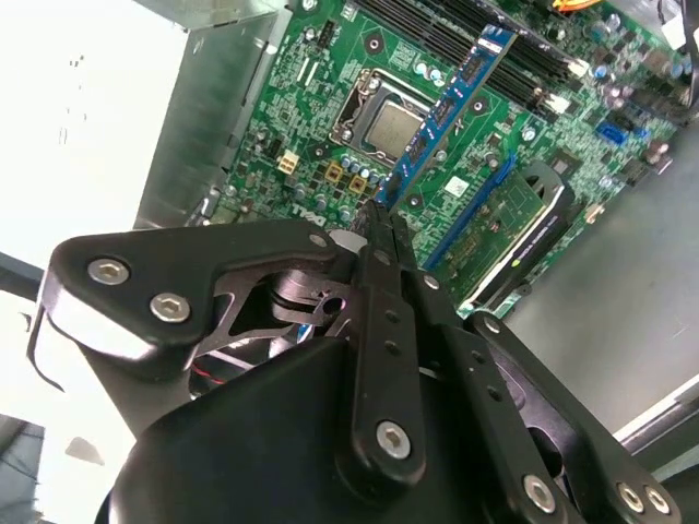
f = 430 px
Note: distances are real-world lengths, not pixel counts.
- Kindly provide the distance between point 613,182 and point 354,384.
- 11.4 inches.
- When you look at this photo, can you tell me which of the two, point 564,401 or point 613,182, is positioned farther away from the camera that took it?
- Point 613,182.
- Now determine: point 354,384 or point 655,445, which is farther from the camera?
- Point 655,445.
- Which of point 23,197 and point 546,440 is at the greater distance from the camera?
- Point 23,197.
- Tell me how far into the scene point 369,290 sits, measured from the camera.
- 4.0 inches.
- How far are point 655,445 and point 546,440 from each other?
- 5.4 inches.
